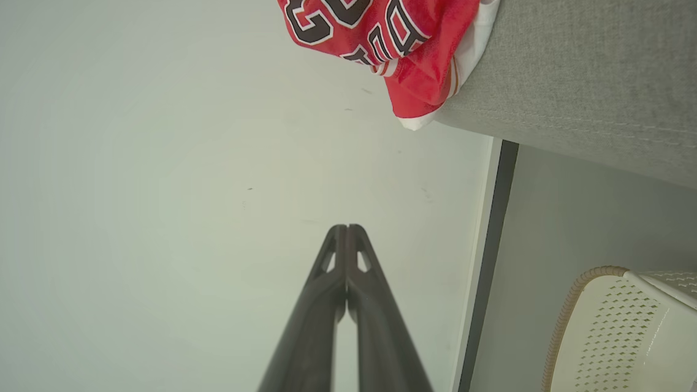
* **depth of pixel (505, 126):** 0.242 meters
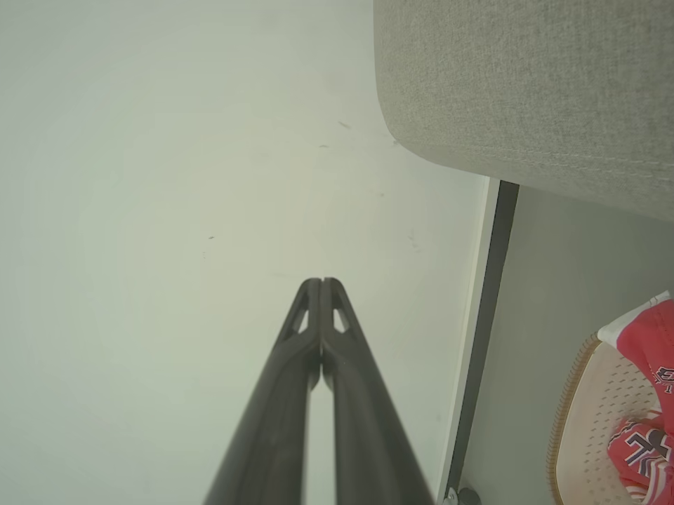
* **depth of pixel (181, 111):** 0.550 meters
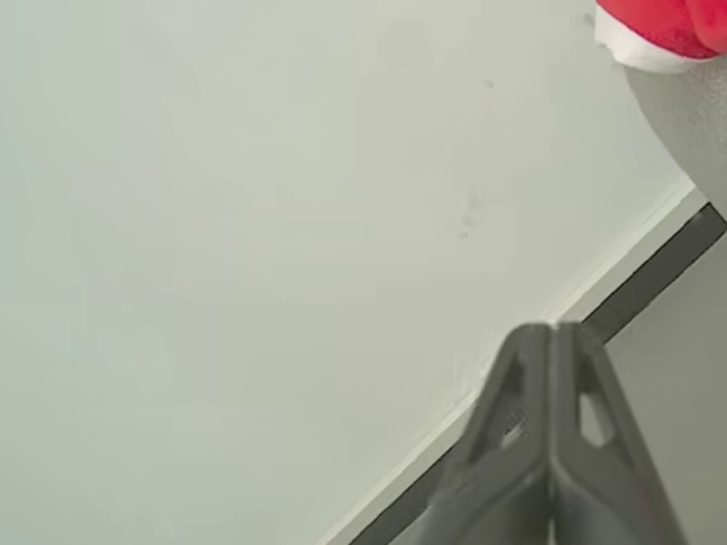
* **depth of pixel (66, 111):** 0.660 meters
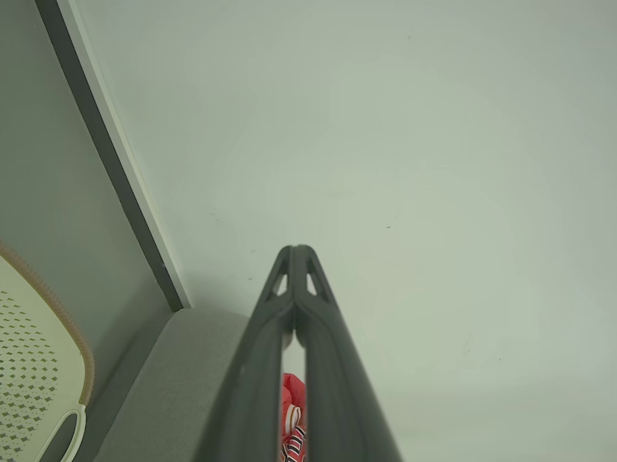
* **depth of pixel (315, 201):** 0.647 meters
